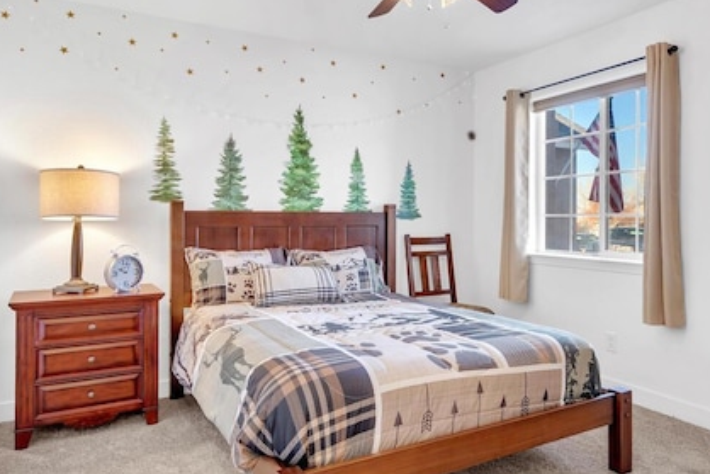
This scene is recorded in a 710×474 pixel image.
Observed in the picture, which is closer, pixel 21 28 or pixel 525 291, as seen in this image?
pixel 21 28

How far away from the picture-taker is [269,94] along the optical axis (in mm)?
4180

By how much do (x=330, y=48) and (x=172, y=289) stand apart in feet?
6.83

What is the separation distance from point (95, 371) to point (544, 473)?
2378 millimetres

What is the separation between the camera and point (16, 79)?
11.6ft

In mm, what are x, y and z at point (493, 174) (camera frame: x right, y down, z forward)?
(1149, -515, 4719)

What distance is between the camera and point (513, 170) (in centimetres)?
438

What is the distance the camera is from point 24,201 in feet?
11.6

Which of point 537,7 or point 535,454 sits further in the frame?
point 537,7

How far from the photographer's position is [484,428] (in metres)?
2.18

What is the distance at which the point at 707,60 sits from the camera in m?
3.11

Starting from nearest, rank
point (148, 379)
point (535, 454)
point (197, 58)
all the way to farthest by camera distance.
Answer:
point (535, 454)
point (148, 379)
point (197, 58)

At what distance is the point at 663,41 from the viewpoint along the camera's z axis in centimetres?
335

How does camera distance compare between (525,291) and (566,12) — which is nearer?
(566,12)

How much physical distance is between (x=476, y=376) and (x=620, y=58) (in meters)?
2.53

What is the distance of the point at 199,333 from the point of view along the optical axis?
121 inches

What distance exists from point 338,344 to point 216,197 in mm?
1975

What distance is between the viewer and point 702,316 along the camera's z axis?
10.2 ft

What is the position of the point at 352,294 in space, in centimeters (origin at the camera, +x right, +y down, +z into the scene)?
(-1, 38, 371)

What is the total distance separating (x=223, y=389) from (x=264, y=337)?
28 cm

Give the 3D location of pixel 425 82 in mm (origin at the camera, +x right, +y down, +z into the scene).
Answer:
(583, -1252, 4738)

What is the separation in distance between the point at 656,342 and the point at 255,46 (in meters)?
3.30

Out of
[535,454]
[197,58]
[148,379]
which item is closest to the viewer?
[535,454]
